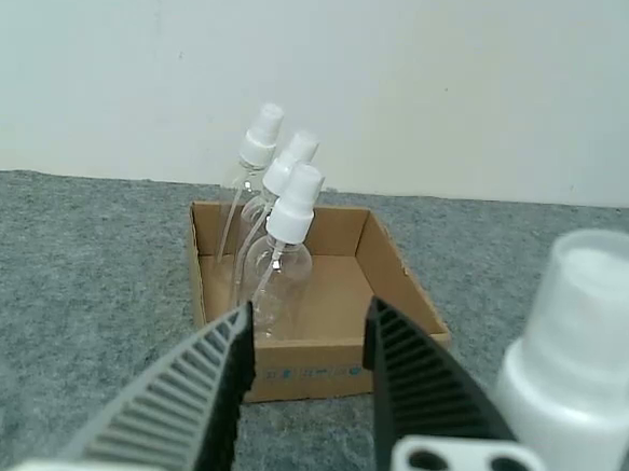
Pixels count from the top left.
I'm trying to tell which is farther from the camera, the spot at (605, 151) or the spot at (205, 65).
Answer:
The spot at (605, 151)
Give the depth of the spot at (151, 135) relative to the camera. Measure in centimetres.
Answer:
Approximately 47.8 cm
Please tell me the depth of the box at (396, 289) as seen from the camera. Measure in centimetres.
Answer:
Approximately 38.7 cm
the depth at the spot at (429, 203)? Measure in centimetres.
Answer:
Approximately 58.4 cm
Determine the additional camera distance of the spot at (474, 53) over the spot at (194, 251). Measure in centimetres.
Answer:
Approximately 15.8 cm
